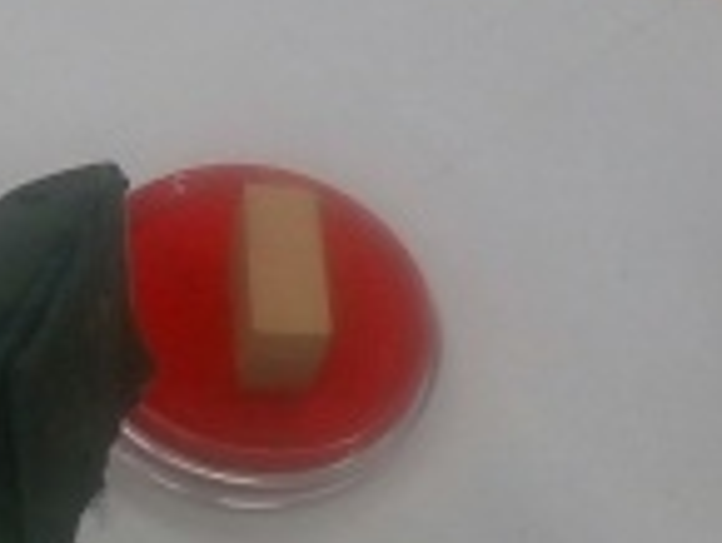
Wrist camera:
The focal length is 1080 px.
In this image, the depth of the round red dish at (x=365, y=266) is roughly two hundred forty millimetres.
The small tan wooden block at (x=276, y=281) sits two hundred five millimetres from the camera.
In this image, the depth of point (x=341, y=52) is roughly three hundred four millimetres.
